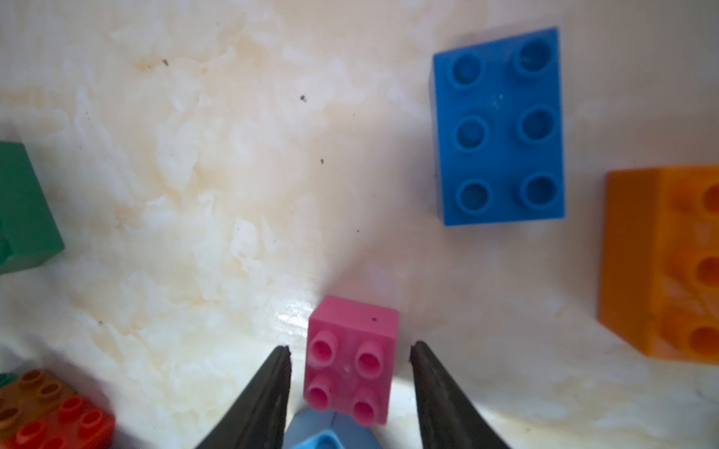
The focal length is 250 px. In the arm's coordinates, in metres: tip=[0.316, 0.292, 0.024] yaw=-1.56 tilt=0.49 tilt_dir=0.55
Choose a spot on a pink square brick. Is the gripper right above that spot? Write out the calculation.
Pink square brick: at (352, 361)
Spot straight below the gripper: (352, 361)
Gap right in the picture ≈ 0.001 m
Gap up in the picture ≈ 0.004 m
Picture right, in the arm's axes = (cos(yaw), sin(yaw)) = (cos(-1.56), sin(-1.56)) = (0.011, -1.000)
Picture up, in the arm's axes = (-sin(yaw), cos(yaw)) = (1.000, 0.011)
Move = gap right × picture right + gap up × picture up = 0.001 × (0.011, -1.000) + 0.004 × (1.000, 0.011) = (0.004, -0.001) m
New position = tip + move = (0.316, 0.292) + (0.004, -0.001) = (0.320, 0.291) m
Distance to move = √(0.004² + (-0.001)²) = 0.004 m
Lined up (within 0.02 m)? 0.004 < 0.02, so yes
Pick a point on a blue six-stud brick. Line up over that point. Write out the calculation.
Blue six-stud brick: at (498, 129)
Spot straight below the gripper: (352, 361)
Gap right in the picture ≈ 0.045 m
Gap up in the picture ≈ 0.076 m
Picture right, in the arm's axes = (cos(yaw), sin(yaw)) = (cos(-1.56), sin(-1.56)) = (0.011, -1.000)
Picture up, in the arm's axes = (-sin(yaw), cos(yaw)) = (1.000, 0.011)
Move = gap right × picture right + gap up × picture up = 0.045 × (0.011, -1.000) + 0.076 × (1.000, 0.011) = (0.076, -0.044) m
New position = tip + move = (0.316, 0.292) + (0.076, -0.044) = (0.392, 0.248) m
Distance to move = √(0.076² + (-0.044)²) = 0.088 m
Lined up to begin with (within 0.02 m)? 0.088 ≥ 0.02, so no
